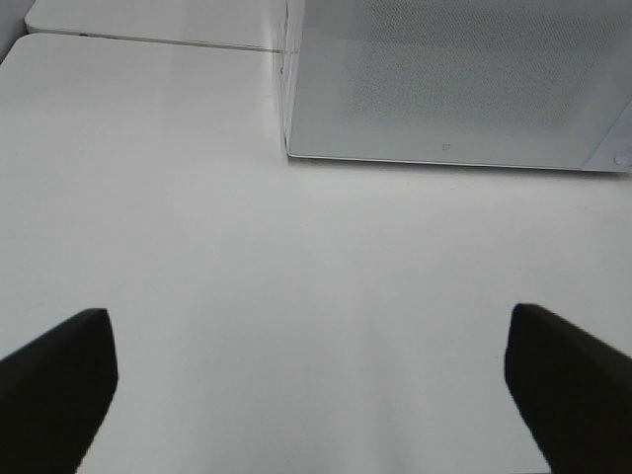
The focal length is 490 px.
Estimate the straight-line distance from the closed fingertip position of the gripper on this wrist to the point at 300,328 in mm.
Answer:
298

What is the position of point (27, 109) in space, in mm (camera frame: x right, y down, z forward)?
(-330, -122, 566)

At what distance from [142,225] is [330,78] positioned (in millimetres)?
228

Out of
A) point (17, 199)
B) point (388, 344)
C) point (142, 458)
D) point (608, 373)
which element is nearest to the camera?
point (608, 373)

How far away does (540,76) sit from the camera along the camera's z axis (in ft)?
1.587

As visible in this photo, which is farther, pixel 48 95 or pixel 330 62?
pixel 48 95

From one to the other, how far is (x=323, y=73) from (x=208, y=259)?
0.670 feet

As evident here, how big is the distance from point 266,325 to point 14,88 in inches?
17.36

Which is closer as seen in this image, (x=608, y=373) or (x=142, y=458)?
(x=608, y=373)

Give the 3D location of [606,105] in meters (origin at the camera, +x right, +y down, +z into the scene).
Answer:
(0.307, -0.116, 0.515)

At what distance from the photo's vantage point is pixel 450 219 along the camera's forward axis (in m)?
0.520

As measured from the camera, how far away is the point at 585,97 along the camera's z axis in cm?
50.6

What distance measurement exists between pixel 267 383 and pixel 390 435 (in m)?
0.099

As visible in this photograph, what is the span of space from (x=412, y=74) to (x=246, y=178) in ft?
0.662

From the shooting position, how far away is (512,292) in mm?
462

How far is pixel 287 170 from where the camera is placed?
54.4 cm

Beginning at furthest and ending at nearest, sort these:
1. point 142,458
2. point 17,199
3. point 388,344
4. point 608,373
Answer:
point 17,199 → point 388,344 → point 142,458 → point 608,373

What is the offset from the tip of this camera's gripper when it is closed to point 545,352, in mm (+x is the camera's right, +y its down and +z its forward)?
(49, -3, -16)

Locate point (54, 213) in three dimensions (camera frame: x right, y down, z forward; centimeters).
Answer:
(-24.6, -0.2, 46.7)

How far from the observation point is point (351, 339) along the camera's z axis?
40.9cm

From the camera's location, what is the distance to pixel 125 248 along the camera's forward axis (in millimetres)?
448

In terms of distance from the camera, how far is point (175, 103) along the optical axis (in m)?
0.605

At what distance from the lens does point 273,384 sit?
0.376 meters

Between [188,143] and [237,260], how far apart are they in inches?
6.95

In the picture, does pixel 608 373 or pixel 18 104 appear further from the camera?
pixel 18 104

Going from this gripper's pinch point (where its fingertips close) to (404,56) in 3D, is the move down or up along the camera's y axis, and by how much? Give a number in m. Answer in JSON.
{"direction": "up", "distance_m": 0.180}

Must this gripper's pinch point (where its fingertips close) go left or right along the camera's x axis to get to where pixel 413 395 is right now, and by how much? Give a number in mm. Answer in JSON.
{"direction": "right", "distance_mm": 77}
